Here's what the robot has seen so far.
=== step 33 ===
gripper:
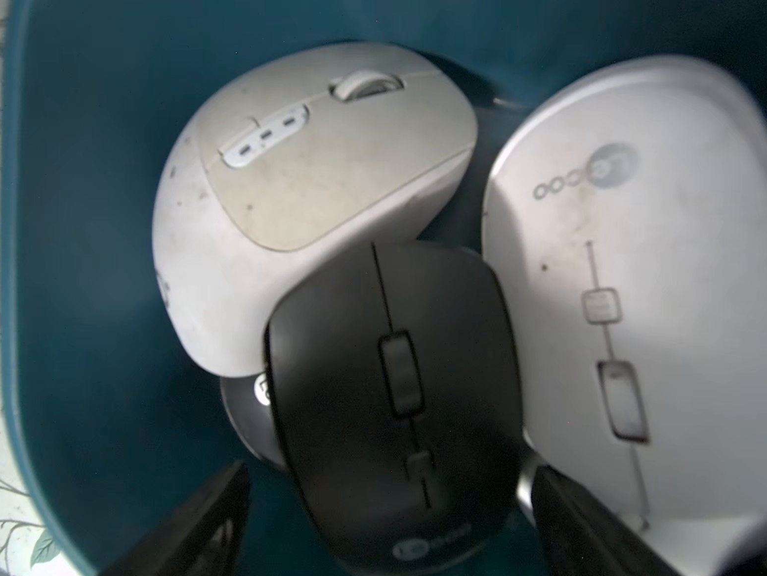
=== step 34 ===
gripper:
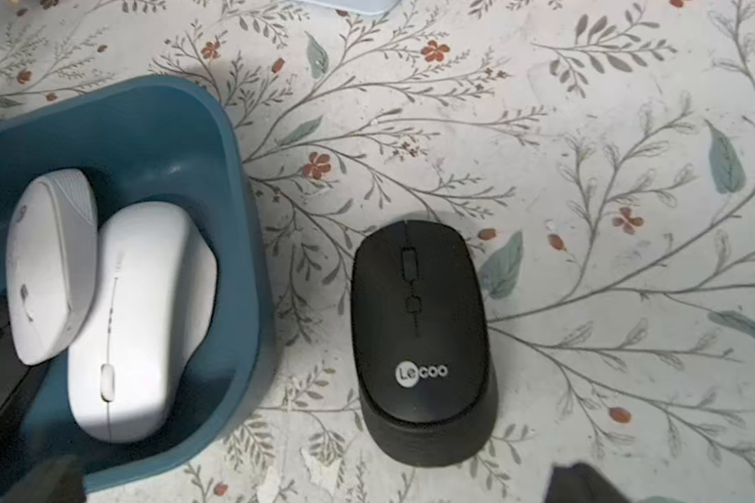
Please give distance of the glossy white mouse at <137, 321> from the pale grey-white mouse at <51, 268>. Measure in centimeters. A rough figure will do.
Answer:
In the real scene, the glossy white mouse at <137, 321> and the pale grey-white mouse at <51, 268> are separated by 5 cm, point to point.
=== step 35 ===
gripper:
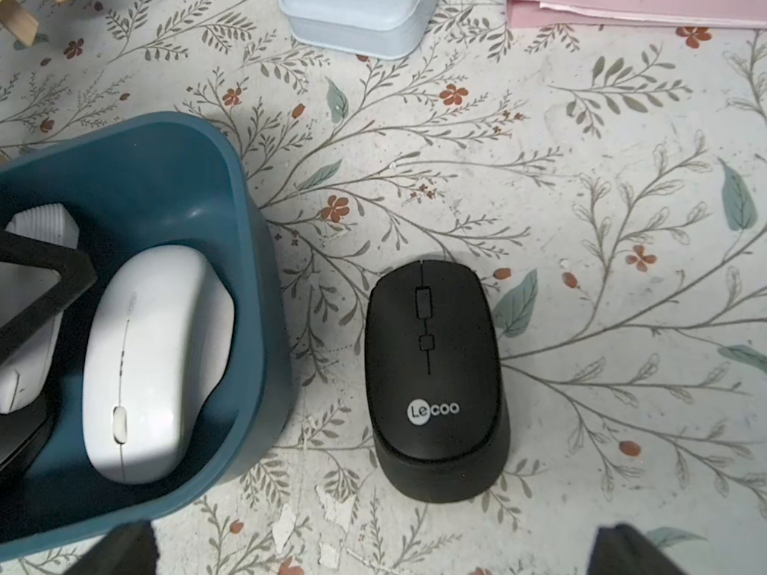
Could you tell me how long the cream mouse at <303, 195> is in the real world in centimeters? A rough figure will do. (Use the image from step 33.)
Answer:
The estimate for the length of the cream mouse at <303, 195> is 9 cm.
